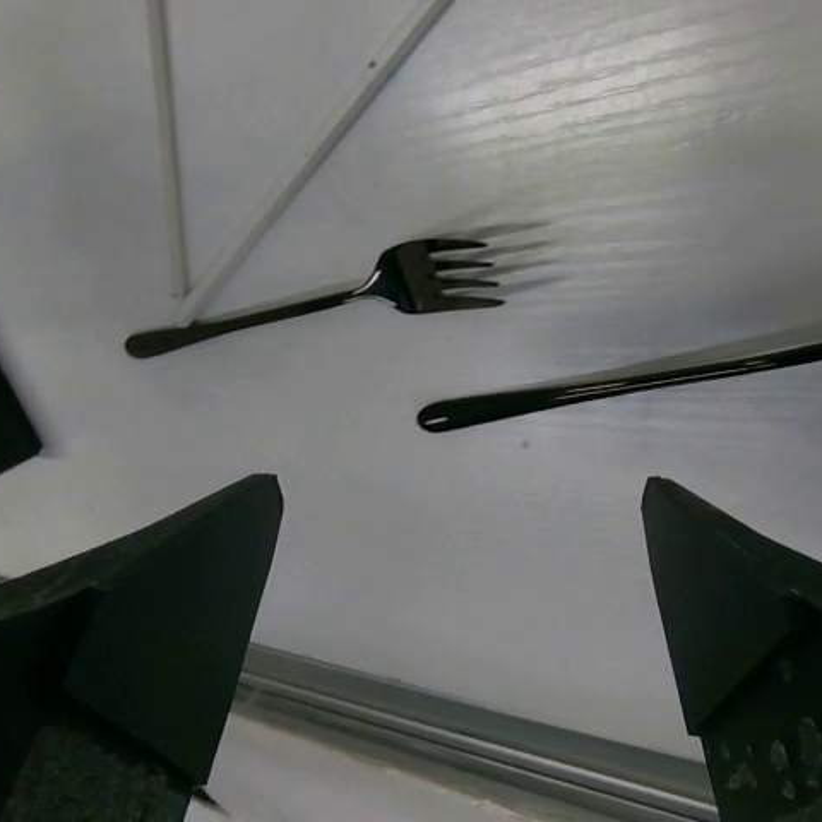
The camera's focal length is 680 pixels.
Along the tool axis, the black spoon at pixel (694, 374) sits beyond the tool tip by 45 millimetres.
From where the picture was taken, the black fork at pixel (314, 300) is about 239 millimetres away.
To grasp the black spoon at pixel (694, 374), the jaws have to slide right.
